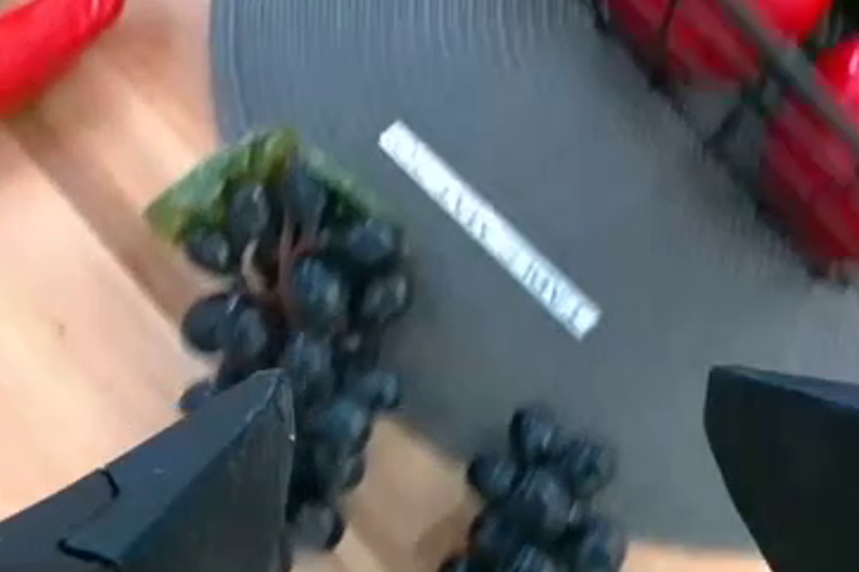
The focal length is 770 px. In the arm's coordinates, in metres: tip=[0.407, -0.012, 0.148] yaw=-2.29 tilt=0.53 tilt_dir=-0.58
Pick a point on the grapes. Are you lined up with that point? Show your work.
Grapes: at (542, 549)
Where the gripper would land: (504, 397)
Gap right in the picture ≈ 0.009 m
Gap up in the picture ≈ -0.041 m
Picture right, in the arm's axes = (cos(yaw), sin(yaw)) = (cos(-2.29), sin(-2.29)) = (-0.659, -0.752)
Picture up, in the arm's axes = (-sin(yaw), cos(yaw)) = (0.752, -0.659)
Move = gap right × picture right + gap up × picture up = 0.009 × (-0.659, -0.752) + (-0.041) × (0.752, -0.659) = (-0.037, 0.020) m
Goal = tip + move = (0.407, -0.012) + (-0.037, 0.020) = (0.370, 0.008) m
Length of the move = √((-0.037)² + 0.020²) = 0.042 m
Lined up (within 0.02 m)? 0.042 ≥ 0.02, so no
